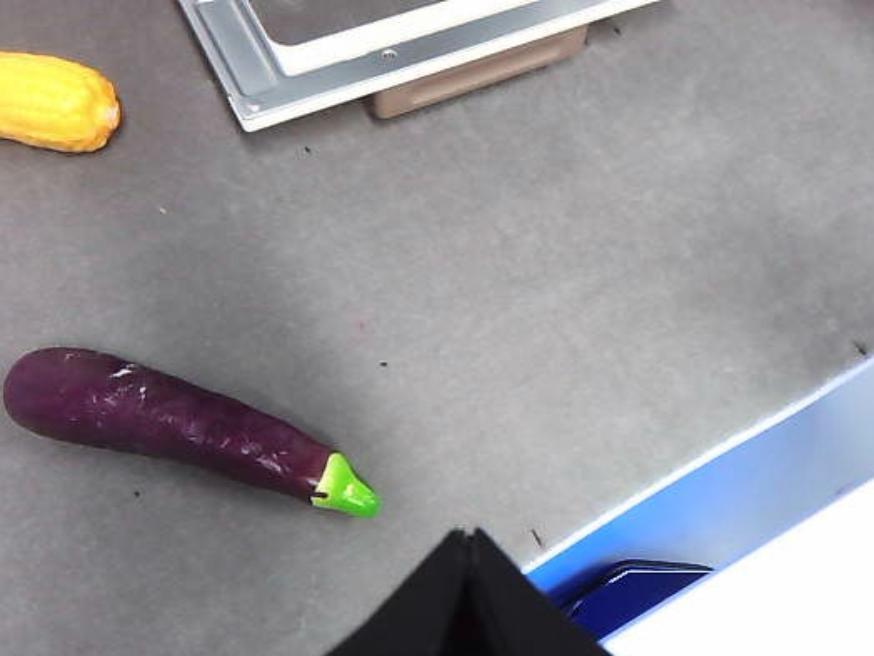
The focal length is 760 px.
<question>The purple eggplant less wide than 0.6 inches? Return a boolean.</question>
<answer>false</answer>
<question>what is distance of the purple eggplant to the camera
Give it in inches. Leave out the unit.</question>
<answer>12.6</answer>
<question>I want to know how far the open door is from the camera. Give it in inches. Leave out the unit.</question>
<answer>15.4</answer>
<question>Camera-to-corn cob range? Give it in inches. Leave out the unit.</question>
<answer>14.6</answer>
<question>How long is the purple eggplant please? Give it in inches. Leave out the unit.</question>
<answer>5.9</answer>
